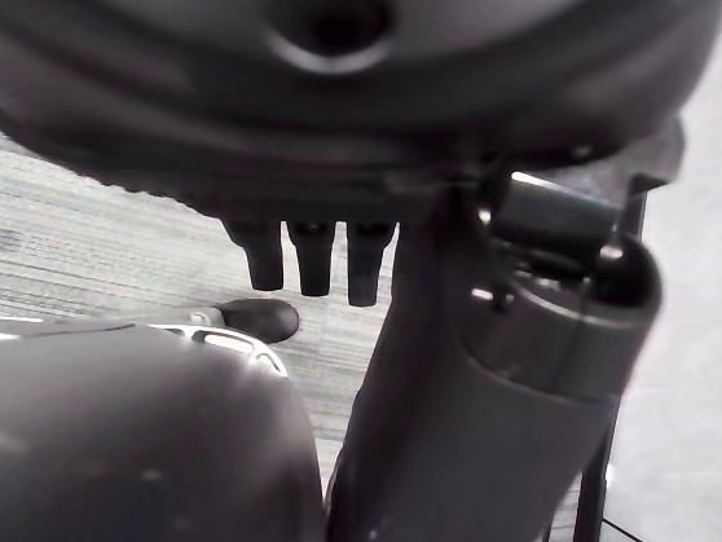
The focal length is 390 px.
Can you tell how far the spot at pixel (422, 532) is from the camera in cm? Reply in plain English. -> Close to 6.3 cm.
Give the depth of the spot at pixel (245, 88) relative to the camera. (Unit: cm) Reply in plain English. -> Around 4.9 cm.
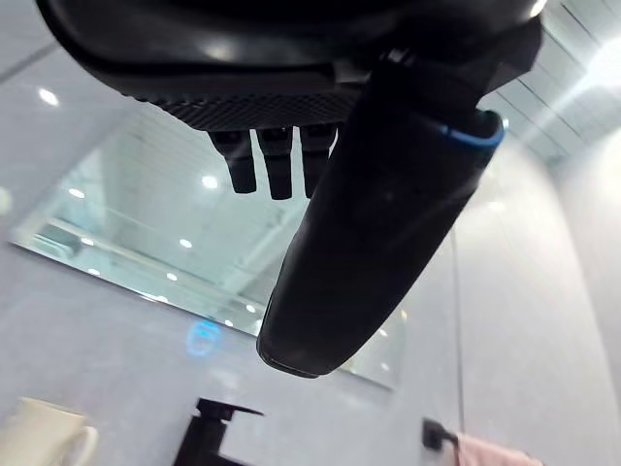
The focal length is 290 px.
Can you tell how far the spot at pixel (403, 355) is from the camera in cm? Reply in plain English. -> Close to 74.4 cm.
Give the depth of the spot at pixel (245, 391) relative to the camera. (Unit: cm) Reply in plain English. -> Around 52.1 cm.
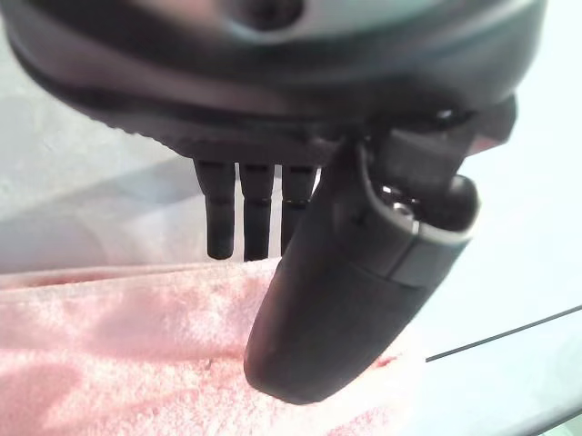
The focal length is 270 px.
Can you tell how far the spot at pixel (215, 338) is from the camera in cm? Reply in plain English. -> Close to 15.8 cm.
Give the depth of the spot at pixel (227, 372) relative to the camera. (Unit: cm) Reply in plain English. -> Around 15.6 cm.
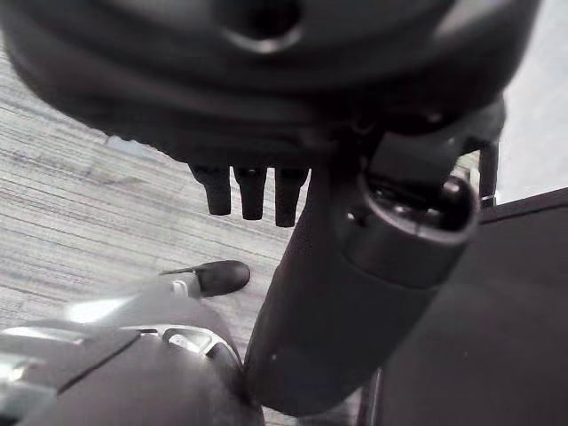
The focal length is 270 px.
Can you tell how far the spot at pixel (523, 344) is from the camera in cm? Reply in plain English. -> Close to 24.1 cm.
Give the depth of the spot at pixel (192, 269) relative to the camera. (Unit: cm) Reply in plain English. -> Around 55.5 cm.
